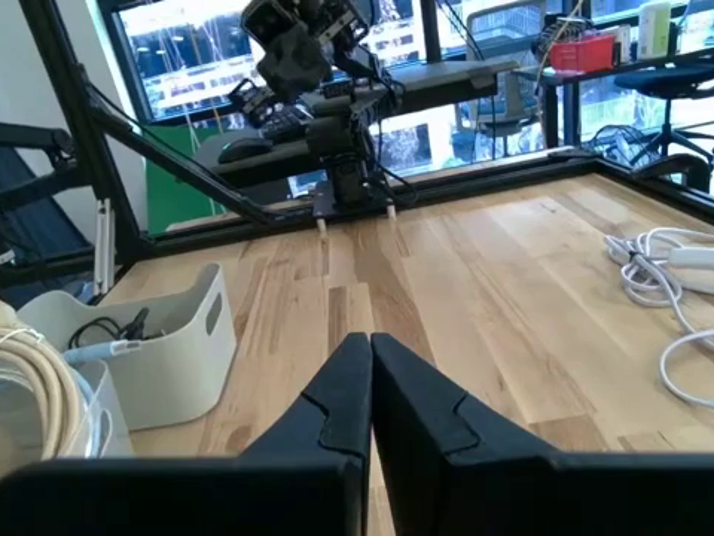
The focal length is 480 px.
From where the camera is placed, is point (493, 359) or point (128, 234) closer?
point (493, 359)

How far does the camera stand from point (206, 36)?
3.365 meters

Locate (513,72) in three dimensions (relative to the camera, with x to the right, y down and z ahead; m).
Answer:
(0.946, -1.187, 2.970)

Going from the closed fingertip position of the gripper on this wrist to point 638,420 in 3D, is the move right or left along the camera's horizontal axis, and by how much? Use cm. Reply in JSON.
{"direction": "right", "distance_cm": 17.2}

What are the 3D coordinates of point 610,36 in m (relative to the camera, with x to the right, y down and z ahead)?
(1.124, -1.030, 2.197)

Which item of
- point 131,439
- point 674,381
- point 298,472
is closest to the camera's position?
point 298,472

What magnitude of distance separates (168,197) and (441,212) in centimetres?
327.3

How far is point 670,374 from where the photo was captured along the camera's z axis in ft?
1.119

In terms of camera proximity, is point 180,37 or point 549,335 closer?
point 549,335

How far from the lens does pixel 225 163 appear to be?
3.487 feet

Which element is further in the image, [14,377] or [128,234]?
[128,234]

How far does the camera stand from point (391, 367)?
0.087 m

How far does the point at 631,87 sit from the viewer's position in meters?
3.000

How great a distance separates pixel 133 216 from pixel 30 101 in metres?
2.947

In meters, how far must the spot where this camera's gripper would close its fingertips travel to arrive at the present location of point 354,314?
0.381

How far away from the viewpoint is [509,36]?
122.38 inches

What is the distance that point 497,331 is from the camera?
0.421m

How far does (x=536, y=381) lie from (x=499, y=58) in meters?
1.014

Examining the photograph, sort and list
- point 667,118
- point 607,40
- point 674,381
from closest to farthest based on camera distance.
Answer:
point 674,381 → point 607,40 → point 667,118

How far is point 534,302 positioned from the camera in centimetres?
45.2

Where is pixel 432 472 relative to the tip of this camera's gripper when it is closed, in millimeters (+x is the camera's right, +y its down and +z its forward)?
(6, 8, -47)

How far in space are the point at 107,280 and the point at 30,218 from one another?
2.698 metres

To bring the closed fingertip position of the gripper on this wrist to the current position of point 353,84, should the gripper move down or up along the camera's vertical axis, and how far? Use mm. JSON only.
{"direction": "up", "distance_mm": 284}

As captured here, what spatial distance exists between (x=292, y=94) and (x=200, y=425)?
37.2 centimetres

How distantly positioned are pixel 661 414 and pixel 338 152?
20.88 inches

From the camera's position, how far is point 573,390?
343 mm

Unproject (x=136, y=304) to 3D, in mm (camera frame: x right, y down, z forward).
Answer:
(-223, 37, 472)
